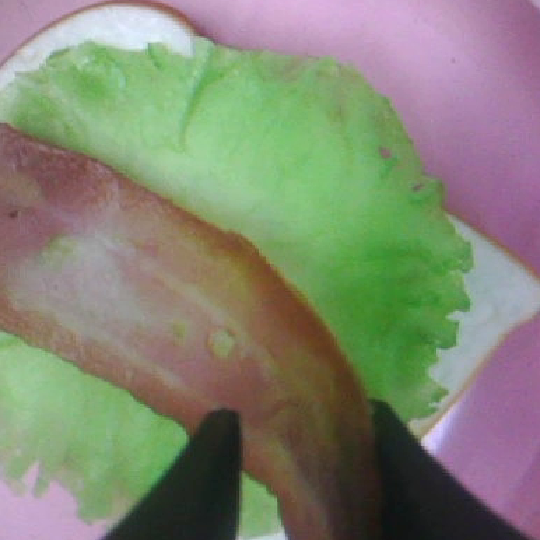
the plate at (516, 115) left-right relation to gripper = right
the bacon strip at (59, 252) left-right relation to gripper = left
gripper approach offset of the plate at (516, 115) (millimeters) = 76
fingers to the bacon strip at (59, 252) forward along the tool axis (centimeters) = 3.0
